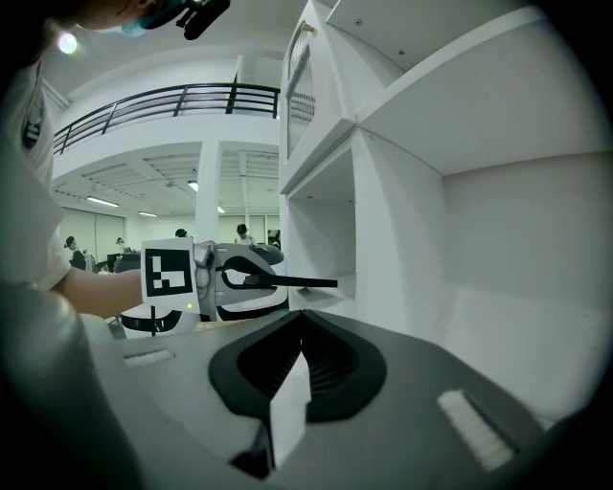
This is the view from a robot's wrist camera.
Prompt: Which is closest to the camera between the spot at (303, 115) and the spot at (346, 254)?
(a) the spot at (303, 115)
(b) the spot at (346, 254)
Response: (a)

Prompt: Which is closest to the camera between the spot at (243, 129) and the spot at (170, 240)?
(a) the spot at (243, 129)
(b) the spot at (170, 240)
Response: (b)

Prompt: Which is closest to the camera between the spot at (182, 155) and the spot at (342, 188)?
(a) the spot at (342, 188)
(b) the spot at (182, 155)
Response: (a)

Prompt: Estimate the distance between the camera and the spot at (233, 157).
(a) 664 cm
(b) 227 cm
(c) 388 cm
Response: (b)

